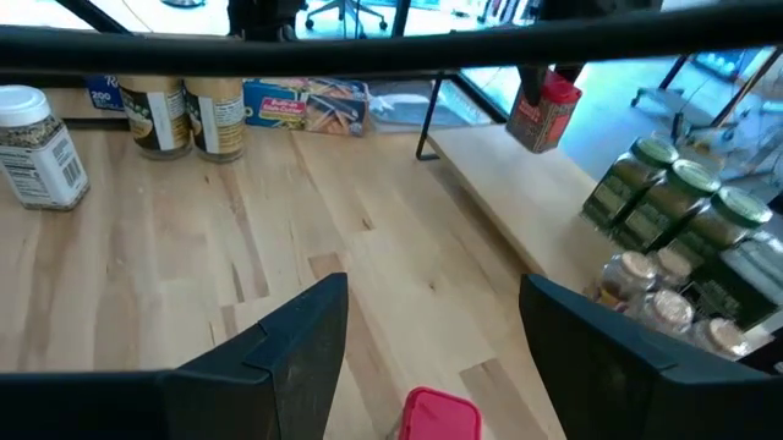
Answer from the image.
Input: fingertips to the white-lidded spice jar at 153,93, forward component along the gripper's pointing direction only in cm?
Output: 32.6
Input: fingertips to the tan-lidded jar at 213,93, forward component along the gripper's pointing direction only in cm?
Output: 33.7
Input: fingertips to the green-lidded jar at 638,170, forward component along the gripper's pointing direction only in cm?
Output: 30.8
Input: What's the left-right separation from the fingertips to the green-lidded jar at 638,170 in cm? Use signs: + is right.
Output: 23.8
